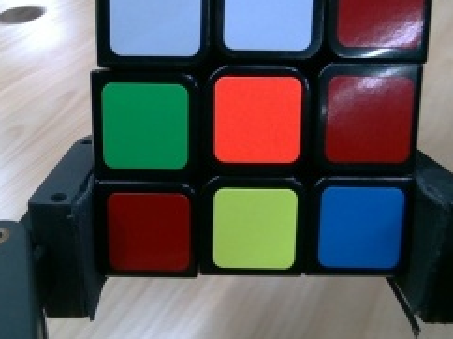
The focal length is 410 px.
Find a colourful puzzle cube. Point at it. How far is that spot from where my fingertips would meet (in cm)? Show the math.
Where the fingertips would meet: at (230, 180), depth ≈ 11.4 cm
Colourful puzzle cube: at (259, 111), depth ≈ 7.8 cm
Ahead = object depth − fingertip depth = 7.8 − 11.4 = -3.6 cm
Right of the fingertips ≈ 0.2 cm
Down from the fingertips ≈ -1.5 cm
Distance = √(ahead² + right² + down²) = √((-3.6)² + 0.2² + (-1.5)²) = 3.9 cm
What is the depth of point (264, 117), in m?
0.078
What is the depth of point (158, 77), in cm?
7.7
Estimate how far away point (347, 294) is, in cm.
17.0
